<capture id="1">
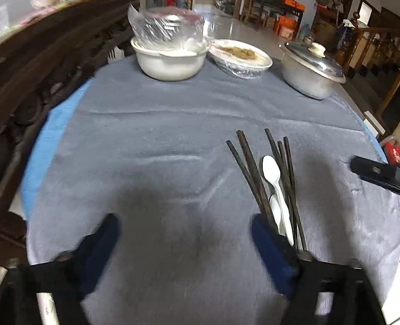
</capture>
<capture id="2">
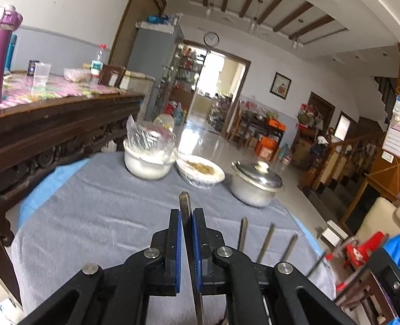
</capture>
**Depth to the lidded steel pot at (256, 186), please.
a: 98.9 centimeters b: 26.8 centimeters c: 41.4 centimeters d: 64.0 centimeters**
d

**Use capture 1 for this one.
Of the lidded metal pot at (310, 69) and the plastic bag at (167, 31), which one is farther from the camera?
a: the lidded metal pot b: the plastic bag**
a

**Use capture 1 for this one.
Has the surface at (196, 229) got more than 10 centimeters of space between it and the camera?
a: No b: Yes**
b

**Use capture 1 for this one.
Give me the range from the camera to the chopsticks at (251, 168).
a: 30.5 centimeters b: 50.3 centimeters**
a

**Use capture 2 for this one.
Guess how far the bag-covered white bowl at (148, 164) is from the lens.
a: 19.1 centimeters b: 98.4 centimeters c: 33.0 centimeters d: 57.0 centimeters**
d

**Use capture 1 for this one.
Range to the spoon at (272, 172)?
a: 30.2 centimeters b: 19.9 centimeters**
a

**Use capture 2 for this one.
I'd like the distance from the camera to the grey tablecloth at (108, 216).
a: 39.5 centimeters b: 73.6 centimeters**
a

